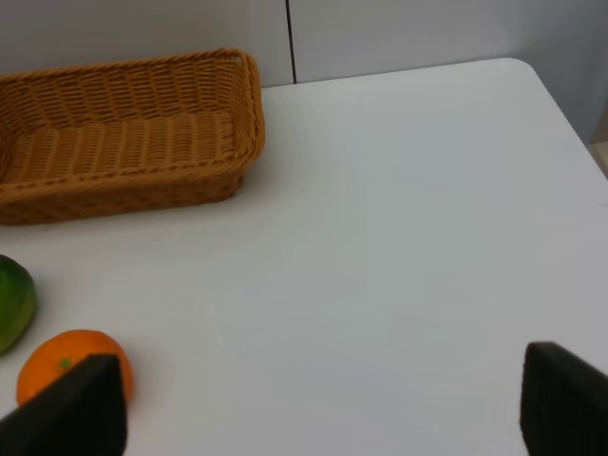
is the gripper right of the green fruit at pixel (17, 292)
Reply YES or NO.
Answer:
YES
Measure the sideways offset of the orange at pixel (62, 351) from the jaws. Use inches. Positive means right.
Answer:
-6.0
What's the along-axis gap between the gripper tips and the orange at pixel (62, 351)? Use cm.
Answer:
22.1
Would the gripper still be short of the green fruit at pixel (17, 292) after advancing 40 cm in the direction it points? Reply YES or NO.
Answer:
NO
